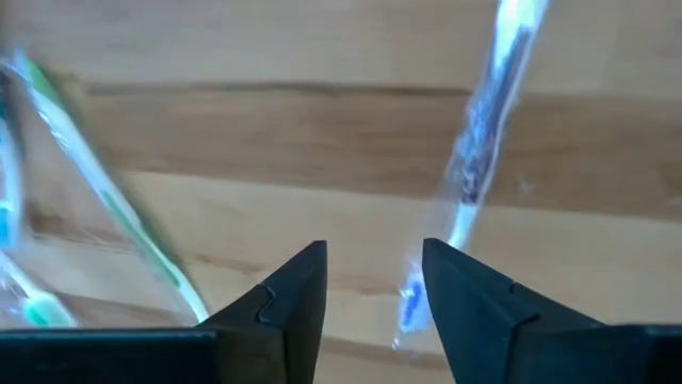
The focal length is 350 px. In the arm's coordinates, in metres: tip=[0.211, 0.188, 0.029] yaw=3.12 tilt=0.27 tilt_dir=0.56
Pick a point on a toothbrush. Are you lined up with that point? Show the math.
Toothbrush: at (46, 99)
Spot straight below the gripper: (395, 189)
Error right in the picture ≈ -0.164 m
Error up in the picture ≈ 0.029 m
Picture right, in the arm's axes = (cos(yaw), sin(yaw)) = (cos(3.12), sin(3.12)) = (-1.000, 0.022)
Picture up, in the arm's axes = (-sin(yaw), cos(yaw)) = (-0.022, -1.000)
Move = error right · picture right + error up · picture up = -0.164 · (-1.000, 0.022) + 0.029 · (-0.022, -1.000) = (0.163, -0.033) m
New position = tip + move = (0.211, 0.188) + (0.163, -0.033) = (0.374, 0.155) m
Distance to move = √(0.163² + (-0.033)²) = 0.166 m
Lined up (within 0.02 m)? 0.166 ≥ 0.02, so no
